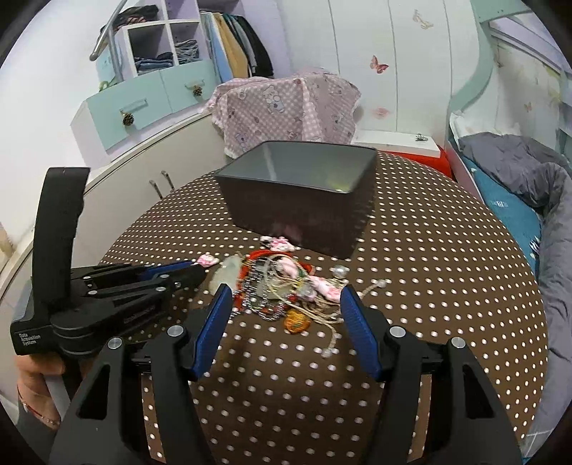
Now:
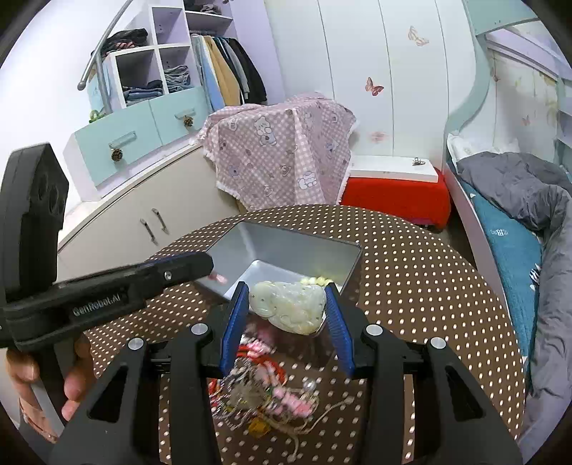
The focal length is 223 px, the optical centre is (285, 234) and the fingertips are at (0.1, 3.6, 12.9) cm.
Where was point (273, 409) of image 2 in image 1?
[306, 295]
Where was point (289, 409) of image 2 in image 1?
[322, 292]
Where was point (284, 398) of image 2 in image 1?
[315, 281]
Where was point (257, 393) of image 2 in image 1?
[286, 283]
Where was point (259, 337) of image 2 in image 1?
[286, 230]
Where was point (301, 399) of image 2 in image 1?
[332, 284]
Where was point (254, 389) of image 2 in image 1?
[282, 281]
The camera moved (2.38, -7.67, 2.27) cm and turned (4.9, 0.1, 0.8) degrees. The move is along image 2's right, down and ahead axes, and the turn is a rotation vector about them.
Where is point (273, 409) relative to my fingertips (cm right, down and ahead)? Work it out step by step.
Match in image 1: (306, 295)
Lens distortion: too large to triangulate
Estimated depth ≈ 13.1 cm
Right of the camera ≈ -1.0 cm
Down from the camera ≈ 13.4 cm
Offset = (right, down, depth) − fingertips = (-1.0, 13.4, 13.1) − (0.1, 3.6, 12.9) = (-1.1, 9.8, 0.2) cm
Is that point where the fingertips would close? no
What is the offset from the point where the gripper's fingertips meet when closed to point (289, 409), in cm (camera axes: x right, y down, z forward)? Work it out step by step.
Match in image 1: (322, 292)
Lens distortion: too large to triangulate
Estimated depth ≈ 12.9 cm
Right of the camera ≈ 0.3 cm
Down from the camera ≈ 13.2 cm
Offset = (right, down, depth) − fingertips = (0.3, 13.2, 12.9) − (0.1, 3.6, 12.9) = (0.2, 9.6, 0.0) cm
Is that point where the fingertips would close? no
